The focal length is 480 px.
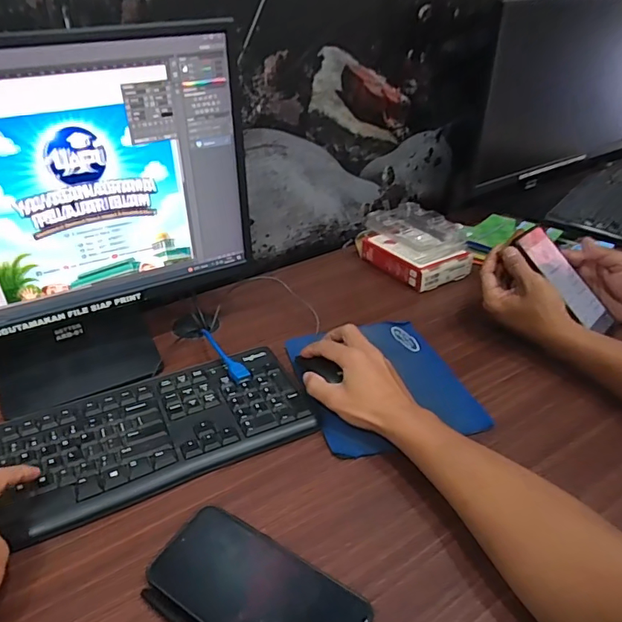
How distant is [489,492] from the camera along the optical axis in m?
0.38

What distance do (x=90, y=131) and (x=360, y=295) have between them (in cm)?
43.1

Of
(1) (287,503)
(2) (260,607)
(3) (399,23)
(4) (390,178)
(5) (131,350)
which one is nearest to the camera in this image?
(2) (260,607)

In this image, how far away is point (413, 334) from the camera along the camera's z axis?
648mm

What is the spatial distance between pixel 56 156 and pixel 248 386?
314mm

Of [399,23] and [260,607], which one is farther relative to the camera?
[399,23]

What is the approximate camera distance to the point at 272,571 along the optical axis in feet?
1.18

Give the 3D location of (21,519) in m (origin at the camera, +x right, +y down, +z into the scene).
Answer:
(-0.252, 0.181, 0.387)

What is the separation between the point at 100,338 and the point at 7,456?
8.44 inches

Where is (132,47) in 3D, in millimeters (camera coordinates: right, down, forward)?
(-180, -262, 475)

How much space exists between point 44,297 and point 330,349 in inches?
12.99

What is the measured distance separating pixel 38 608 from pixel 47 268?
1.106ft

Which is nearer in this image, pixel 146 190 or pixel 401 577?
pixel 401 577

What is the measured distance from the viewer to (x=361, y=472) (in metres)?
0.46

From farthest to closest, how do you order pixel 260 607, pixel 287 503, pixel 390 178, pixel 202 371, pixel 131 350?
1. pixel 390 178
2. pixel 131 350
3. pixel 202 371
4. pixel 287 503
5. pixel 260 607

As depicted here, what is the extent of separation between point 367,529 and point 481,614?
100mm

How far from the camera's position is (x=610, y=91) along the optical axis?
1.09 meters

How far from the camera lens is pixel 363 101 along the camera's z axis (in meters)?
0.81

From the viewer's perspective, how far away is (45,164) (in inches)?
18.60

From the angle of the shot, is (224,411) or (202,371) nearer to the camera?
(224,411)

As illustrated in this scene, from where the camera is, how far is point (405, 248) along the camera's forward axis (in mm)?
771

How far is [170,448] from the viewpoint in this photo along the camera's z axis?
454mm

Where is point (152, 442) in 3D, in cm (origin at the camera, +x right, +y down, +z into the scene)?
(-15.9, 13.1, 45.9)
